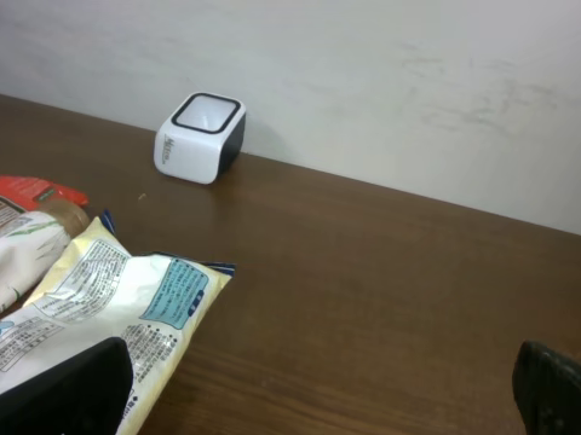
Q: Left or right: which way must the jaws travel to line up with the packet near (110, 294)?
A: Left.
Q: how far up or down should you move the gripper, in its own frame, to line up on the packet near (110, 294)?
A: Down by 0.100 m.
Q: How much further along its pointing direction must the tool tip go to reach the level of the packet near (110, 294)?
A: 0.164 m.
